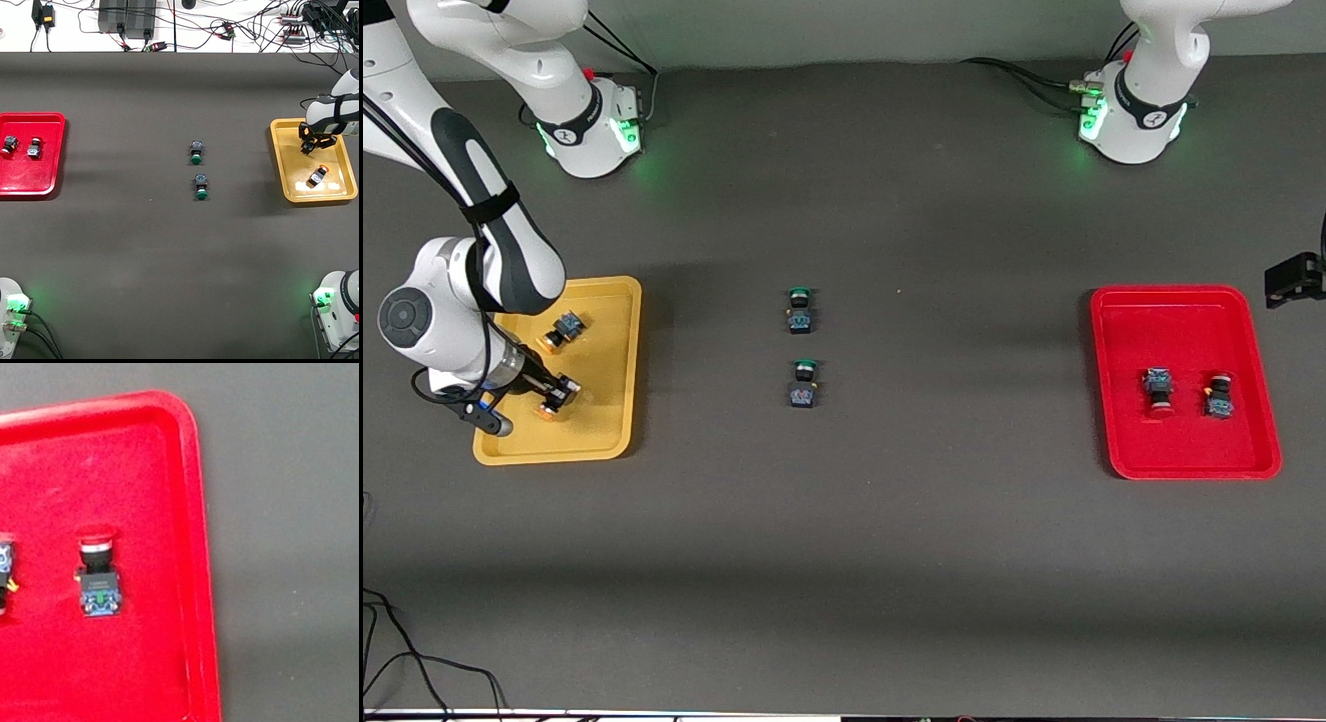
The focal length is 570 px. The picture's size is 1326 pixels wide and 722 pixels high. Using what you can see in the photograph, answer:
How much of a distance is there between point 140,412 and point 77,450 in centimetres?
6.3

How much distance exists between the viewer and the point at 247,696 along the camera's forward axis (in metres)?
0.567

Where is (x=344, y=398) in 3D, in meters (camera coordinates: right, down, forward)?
(0.137, -0.119, 0.532)

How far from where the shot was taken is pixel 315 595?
1.835ft

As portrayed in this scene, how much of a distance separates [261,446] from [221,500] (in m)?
0.056

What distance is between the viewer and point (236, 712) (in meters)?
0.568

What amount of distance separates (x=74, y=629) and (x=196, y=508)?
160 mm

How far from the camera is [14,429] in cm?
48.1

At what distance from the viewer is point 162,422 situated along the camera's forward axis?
502 mm

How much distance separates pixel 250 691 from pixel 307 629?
8.0 centimetres

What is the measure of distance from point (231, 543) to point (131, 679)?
16.1 cm

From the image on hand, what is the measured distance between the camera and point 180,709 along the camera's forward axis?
55.7 cm

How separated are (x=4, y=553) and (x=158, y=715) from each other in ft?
0.723

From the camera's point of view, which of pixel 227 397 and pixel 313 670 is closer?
pixel 227 397

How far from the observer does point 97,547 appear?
0.491m

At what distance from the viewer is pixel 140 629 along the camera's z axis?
539 mm

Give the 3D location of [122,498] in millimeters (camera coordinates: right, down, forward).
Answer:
(-51, -38, 517)

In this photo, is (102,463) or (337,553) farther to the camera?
(337,553)

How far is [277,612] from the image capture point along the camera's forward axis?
55.7 cm

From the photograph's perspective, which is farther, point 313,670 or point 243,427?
point 313,670

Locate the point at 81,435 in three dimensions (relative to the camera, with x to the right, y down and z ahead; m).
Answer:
(-0.086, -0.092, 0.503)
